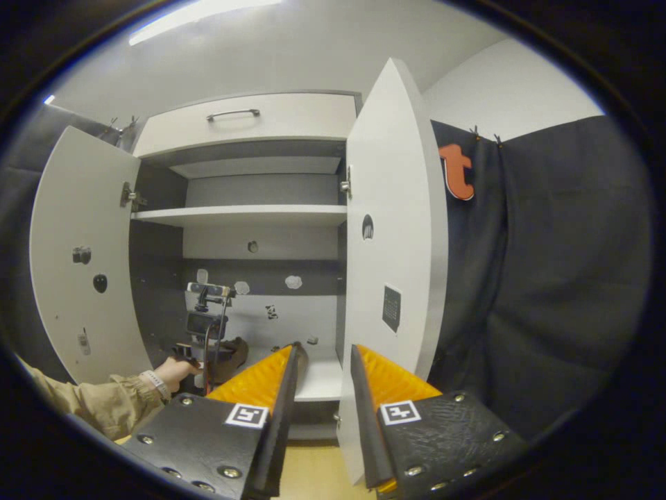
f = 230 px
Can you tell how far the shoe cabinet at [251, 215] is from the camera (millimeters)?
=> About 408 millimetres.
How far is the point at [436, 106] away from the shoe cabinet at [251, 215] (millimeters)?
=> About 1721 millimetres.
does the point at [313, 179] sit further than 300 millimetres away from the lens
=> Yes.
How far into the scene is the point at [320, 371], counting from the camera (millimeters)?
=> About 523 millimetres.
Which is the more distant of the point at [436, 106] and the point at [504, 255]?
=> The point at [436, 106].
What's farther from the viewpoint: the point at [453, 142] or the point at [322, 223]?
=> The point at [453, 142].
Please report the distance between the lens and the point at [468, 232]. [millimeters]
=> About 734 millimetres.
